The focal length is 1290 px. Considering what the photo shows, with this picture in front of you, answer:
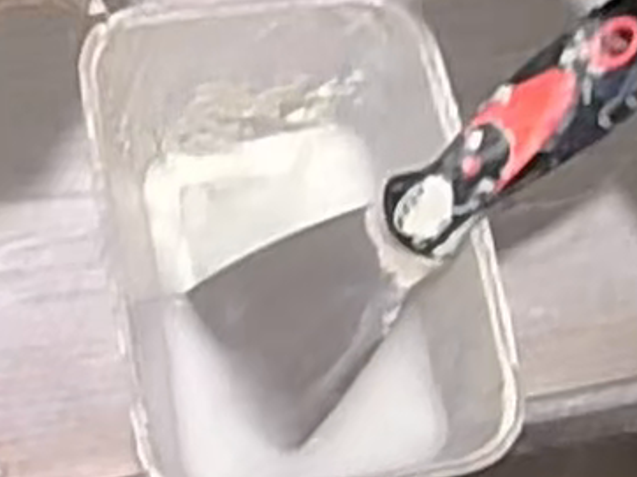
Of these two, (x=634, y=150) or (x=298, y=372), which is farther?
(x=634, y=150)

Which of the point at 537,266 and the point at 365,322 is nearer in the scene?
the point at 365,322

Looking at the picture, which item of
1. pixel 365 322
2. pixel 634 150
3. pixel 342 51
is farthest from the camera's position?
pixel 634 150

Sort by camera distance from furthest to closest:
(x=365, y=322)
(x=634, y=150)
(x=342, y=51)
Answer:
(x=634, y=150)
(x=342, y=51)
(x=365, y=322)

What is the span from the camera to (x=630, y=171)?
51.6 centimetres

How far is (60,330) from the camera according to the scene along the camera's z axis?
1.519 feet

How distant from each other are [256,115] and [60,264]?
9.1cm

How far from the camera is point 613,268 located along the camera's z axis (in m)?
0.492

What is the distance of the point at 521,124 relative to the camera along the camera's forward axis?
39.1cm

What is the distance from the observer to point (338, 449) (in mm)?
439

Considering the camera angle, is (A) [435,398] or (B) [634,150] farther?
(B) [634,150]

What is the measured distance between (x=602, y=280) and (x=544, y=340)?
0.109 feet

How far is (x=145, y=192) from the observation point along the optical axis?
48.1cm

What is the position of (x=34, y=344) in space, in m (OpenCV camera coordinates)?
(-0.102, 0.038, 0.460)

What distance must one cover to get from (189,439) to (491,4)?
23.9cm

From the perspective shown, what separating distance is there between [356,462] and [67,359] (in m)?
0.111

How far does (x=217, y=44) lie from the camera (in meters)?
0.455

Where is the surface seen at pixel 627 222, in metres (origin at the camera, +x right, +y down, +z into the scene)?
(0.119, -0.006, 0.501)

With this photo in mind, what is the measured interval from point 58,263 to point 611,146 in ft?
0.722

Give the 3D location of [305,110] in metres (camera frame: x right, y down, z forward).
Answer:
(-0.005, -0.048, 0.489)

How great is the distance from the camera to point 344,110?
48.7cm

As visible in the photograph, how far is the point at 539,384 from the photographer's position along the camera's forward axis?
1.555 ft

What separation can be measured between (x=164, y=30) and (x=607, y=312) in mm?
192
